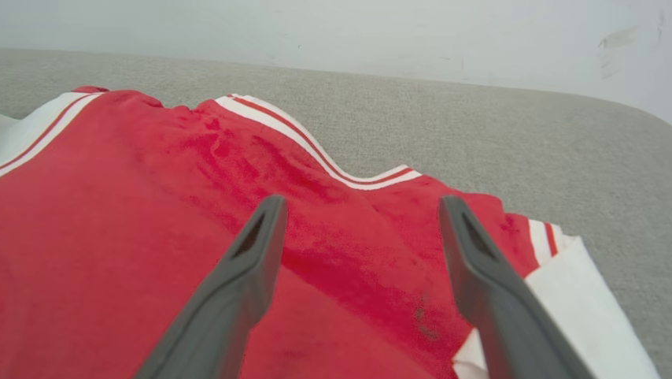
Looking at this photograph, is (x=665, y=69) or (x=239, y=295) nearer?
(x=239, y=295)

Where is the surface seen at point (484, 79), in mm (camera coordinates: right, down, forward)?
(219, -163, 550)

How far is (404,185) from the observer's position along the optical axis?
0.225 metres

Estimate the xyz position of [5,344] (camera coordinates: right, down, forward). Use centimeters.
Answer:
(-11.4, 5.4, 13.5)

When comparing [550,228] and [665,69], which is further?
[665,69]

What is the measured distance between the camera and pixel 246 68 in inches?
15.29

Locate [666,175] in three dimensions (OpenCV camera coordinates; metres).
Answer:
(0.256, -0.011, 0.277)

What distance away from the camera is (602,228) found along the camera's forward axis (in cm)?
22.4

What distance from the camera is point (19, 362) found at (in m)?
0.132

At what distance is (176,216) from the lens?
6.72 inches

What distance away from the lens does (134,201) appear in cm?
17.3

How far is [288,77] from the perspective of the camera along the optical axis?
0.373 meters

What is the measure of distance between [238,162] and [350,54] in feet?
1.307

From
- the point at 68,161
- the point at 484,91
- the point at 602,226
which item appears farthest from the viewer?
the point at 484,91

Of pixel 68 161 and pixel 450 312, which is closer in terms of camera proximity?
pixel 450 312

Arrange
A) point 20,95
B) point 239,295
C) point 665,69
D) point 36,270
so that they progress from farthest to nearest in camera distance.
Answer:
point 665,69 → point 20,95 → point 36,270 → point 239,295

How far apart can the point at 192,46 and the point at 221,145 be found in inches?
16.88

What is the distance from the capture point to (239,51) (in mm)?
561

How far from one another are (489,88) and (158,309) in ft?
1.207

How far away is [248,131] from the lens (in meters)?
0.209

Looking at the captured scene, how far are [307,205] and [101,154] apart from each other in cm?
10.7

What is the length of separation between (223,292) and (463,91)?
1.164 feet
